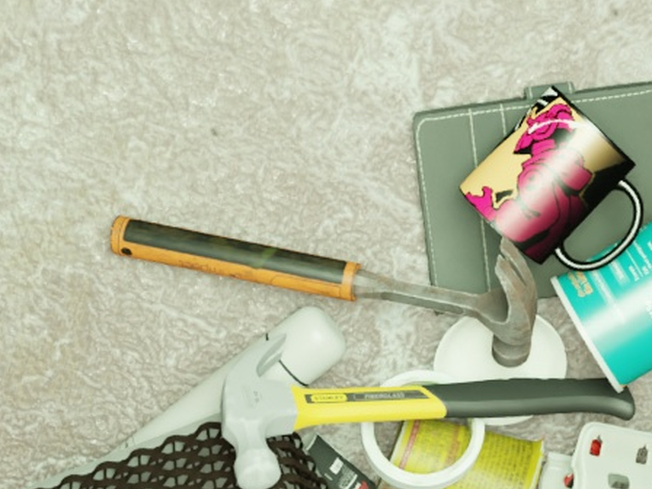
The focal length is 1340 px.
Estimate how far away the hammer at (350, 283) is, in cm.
96.3
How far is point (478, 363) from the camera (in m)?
1.042
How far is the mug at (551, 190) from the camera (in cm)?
95.1
